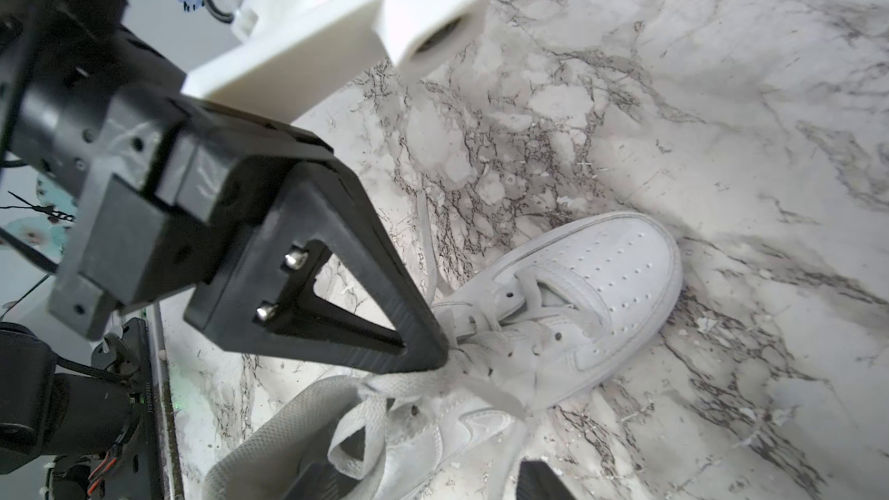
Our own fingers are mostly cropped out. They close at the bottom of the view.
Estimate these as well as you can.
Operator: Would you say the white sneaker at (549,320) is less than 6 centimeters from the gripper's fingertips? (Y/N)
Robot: N
